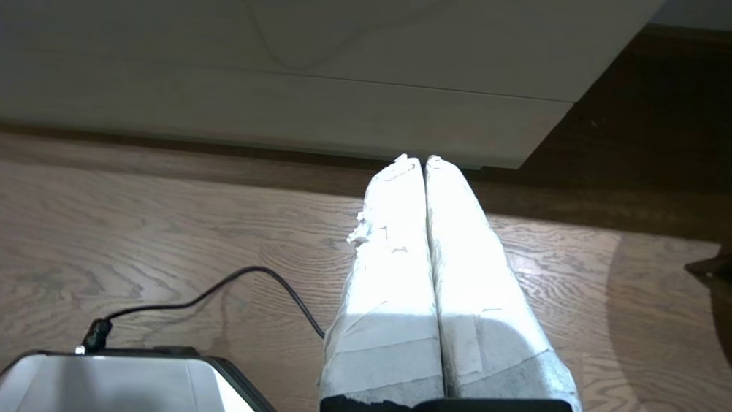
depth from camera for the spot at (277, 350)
84.0 cm
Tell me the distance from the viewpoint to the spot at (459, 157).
80.7 cm
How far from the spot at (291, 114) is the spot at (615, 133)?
64.9 cm
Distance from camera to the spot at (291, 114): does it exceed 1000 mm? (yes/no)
no
